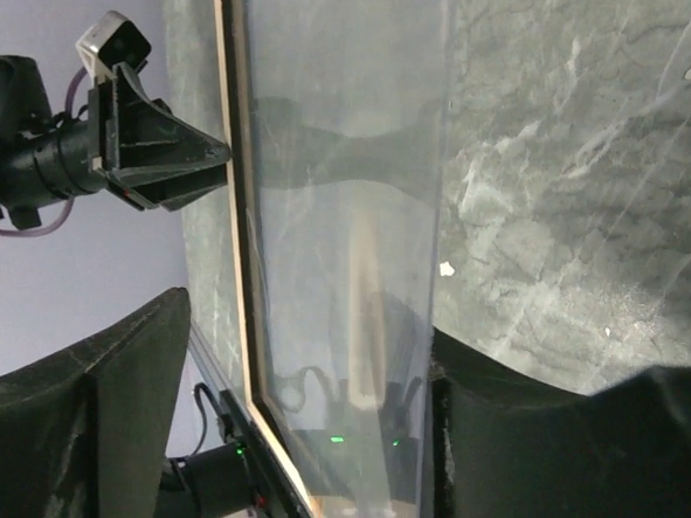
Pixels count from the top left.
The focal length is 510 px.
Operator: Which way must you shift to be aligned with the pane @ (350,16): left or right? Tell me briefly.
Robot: Right, judging by the image.
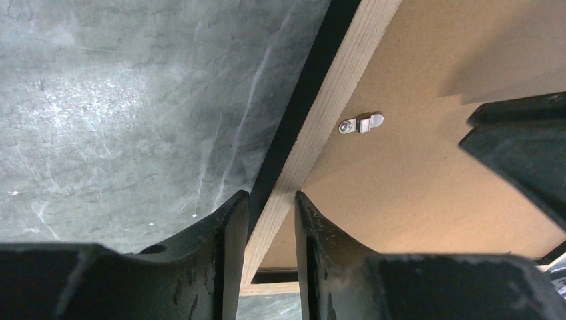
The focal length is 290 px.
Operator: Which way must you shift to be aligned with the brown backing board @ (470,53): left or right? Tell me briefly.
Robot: Right, judging by the image.
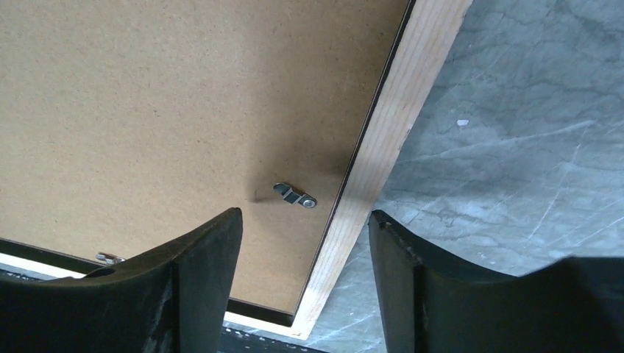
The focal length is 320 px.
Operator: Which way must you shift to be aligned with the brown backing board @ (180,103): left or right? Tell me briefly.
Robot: Left, judging by the image.
